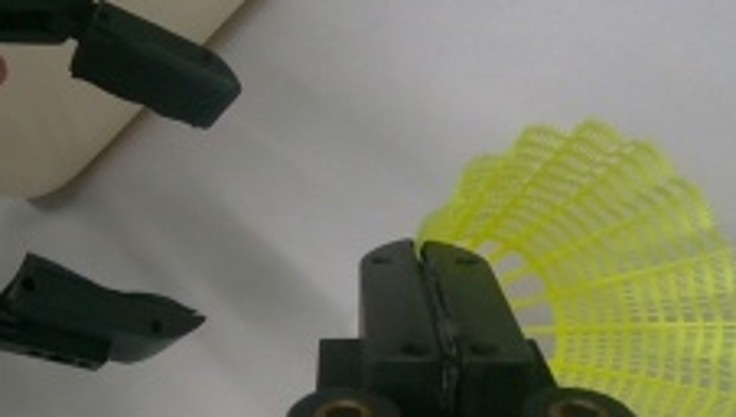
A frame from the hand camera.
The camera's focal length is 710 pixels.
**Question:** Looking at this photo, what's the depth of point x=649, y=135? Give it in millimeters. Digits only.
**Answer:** 203

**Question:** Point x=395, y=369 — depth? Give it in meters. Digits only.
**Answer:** 0.077

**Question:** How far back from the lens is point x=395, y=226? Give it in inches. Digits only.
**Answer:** 8.7

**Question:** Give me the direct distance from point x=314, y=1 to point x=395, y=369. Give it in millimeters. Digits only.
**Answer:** 233

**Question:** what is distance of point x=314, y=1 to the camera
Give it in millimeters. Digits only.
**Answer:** 286

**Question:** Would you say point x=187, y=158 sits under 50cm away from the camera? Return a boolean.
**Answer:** True

